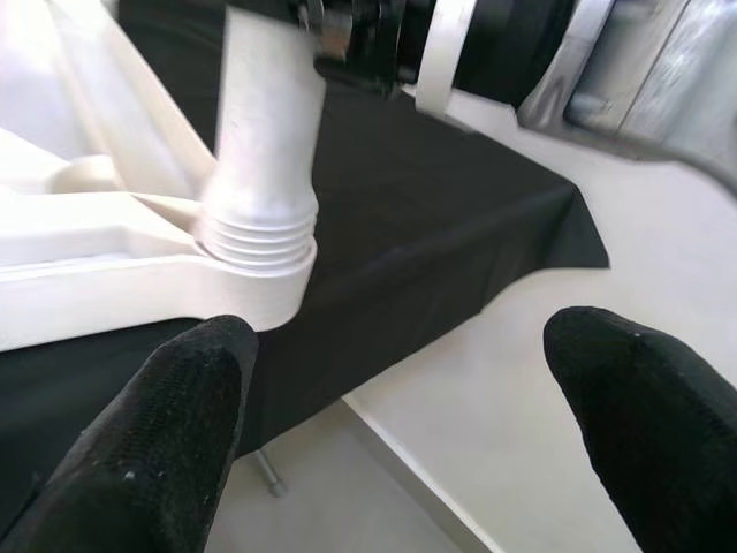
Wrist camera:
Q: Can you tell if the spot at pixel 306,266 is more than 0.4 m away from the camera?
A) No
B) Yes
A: A) No
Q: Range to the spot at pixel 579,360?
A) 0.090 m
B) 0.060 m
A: A) 0.090 m
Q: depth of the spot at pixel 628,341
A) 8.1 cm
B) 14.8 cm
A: A) 8.1 cm
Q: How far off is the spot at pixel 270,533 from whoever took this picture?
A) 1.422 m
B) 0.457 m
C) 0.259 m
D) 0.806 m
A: D) 0.806 m
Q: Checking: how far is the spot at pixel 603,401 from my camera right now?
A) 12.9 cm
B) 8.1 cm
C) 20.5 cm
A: B) 8.1 cm
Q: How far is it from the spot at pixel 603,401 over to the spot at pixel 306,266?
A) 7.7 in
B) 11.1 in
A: A) 7.7 in
